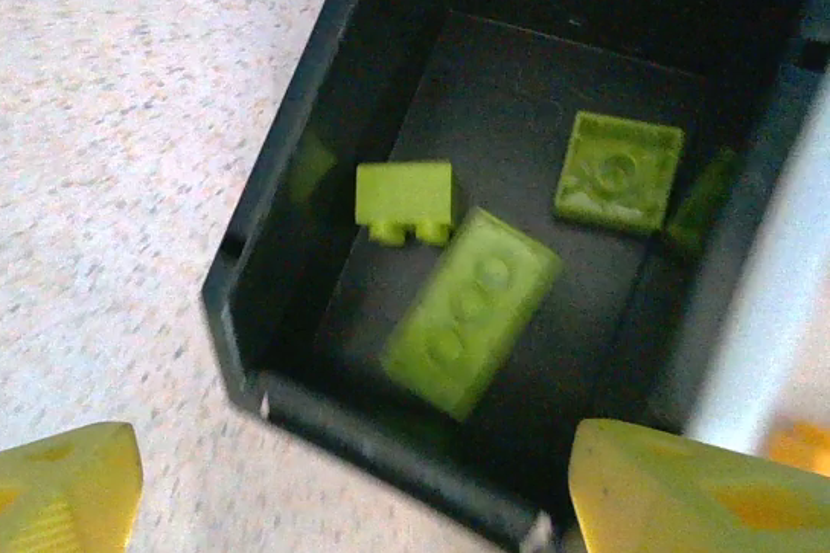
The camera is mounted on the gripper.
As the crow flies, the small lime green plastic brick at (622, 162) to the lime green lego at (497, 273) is 53mm.
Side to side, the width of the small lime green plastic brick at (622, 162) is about 32mm.
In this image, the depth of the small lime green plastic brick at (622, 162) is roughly 190mm.
